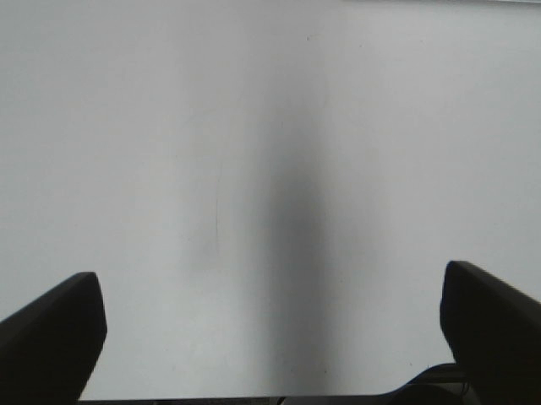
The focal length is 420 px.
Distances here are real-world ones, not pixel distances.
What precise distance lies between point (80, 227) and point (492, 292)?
339 millimetres

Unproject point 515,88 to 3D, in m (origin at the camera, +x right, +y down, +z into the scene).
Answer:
(0.233, -0.091, 0.398)

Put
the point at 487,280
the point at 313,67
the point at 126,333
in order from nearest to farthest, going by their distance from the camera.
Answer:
the point at 487,280
the point at 126,333
the point at 313,67

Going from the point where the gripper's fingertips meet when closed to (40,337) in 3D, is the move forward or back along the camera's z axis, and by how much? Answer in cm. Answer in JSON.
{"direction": "back", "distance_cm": 3.1}

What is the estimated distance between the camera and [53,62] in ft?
1.22

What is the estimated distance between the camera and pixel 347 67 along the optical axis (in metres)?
0.39

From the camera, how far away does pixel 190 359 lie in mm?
355

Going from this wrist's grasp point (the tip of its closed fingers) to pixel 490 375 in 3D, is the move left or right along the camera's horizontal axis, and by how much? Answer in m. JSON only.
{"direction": "right", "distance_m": 0.052}

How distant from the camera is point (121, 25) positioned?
379mm

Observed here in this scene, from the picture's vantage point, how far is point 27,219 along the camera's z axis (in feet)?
1.18

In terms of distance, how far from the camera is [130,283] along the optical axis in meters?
0.36

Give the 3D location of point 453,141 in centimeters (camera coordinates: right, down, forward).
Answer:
(17.1, -4.0, 38.9)

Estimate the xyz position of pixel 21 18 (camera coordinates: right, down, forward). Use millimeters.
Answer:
(-220, -148, 374)

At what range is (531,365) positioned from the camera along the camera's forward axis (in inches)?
3.31

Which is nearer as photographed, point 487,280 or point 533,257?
point 487,280

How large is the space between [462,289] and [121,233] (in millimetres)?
310

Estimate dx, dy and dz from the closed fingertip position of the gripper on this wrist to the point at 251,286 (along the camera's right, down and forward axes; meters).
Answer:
(-0.015, 0.058, 0.245)

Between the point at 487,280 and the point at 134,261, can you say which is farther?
the point at 134,261

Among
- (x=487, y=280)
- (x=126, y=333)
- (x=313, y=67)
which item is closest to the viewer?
(x=487, y=280)

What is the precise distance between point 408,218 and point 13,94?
14.44 inches

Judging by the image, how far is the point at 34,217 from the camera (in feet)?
1.18

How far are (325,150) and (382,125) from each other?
0.194ft

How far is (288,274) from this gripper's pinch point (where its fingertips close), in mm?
253

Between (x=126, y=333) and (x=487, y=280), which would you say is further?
(x=126, y=333)

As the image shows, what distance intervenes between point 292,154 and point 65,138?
0.657 feet

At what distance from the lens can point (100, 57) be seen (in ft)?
1.23

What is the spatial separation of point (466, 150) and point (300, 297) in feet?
0.67
